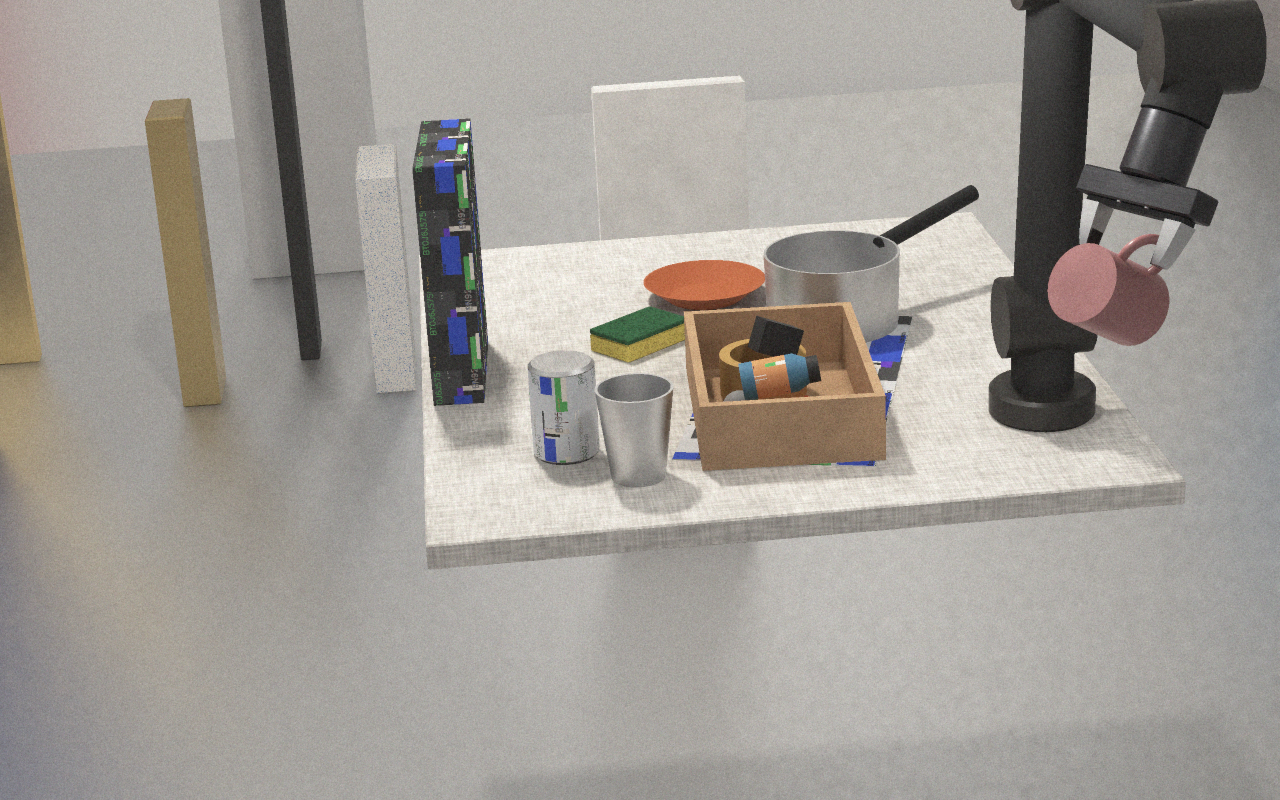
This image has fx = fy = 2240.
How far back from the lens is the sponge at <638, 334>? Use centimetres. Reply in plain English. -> The sponge at <638, 334> has a depth from the camera of 275 cm.
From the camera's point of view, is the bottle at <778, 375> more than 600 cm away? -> No.
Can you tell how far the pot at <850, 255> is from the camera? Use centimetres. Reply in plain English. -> The pot at <850, 255> lies at roughly 288 cm from the camera.
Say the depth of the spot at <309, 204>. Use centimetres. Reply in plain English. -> In camera coordinates, the spot at <309, 204> has a depth of 563 cm.
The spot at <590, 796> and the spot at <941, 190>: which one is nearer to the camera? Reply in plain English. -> Looking at the spot at <590, 796> and the spot at <941, 190>, what sits nearer the lens is the spot at <590, 796>.
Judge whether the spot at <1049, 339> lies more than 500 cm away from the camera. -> No.
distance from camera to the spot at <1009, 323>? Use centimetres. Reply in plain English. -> The distance between the lens and the spot at <1009, 323> is 245 cm.
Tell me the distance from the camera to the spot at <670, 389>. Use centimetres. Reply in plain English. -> The z-distance from the camera to the spot at <670, 389> is 238 cm.
